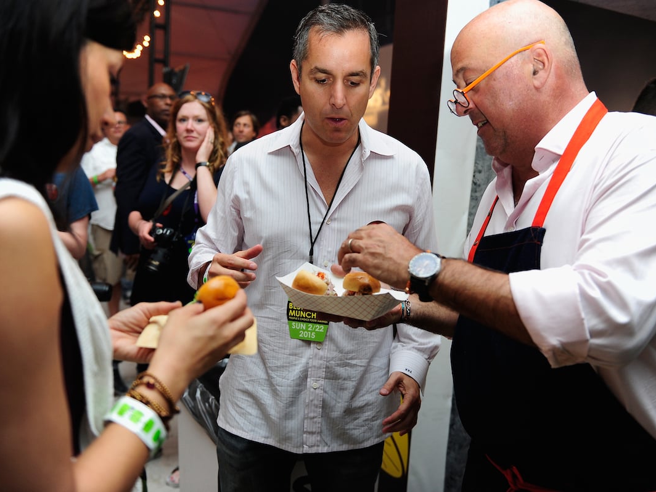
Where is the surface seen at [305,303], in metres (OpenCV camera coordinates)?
(-0.07, 0.17, 1.59)

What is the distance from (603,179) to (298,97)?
322 cm

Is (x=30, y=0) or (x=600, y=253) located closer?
(x=30, y=0)

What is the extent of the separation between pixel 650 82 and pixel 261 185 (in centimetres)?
240

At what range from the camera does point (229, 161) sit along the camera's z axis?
203cm

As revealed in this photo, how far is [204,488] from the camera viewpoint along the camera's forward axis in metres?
2.68

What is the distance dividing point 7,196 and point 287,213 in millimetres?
1180

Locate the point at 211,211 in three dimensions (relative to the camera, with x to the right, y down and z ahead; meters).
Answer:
(-0.46, -0.14, 2.10)

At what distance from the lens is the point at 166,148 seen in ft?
12.1

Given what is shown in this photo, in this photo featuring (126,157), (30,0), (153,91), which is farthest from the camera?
(153,91)

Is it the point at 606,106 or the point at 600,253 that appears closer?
the point at 600,253

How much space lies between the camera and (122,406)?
0.92 m

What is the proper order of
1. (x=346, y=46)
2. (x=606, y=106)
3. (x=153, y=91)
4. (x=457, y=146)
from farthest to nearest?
1. (x=153, y=91)
2. (x=606, y=106)
3. (x=457, y=146)
4. (x=346, y=46)

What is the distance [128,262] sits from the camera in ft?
14.5

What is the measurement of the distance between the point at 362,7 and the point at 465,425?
3.47 meters

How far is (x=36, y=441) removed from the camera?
0.75 meters

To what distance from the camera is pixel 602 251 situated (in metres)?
1.19

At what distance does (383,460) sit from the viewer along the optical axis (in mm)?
2838

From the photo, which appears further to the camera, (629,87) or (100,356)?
(629,87)

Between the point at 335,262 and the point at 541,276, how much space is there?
2.69 feet

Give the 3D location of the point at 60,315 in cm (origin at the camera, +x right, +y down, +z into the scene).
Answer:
(-42, 11, 83)

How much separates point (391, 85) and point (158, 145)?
78.7 inches

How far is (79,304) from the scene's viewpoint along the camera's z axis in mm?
859
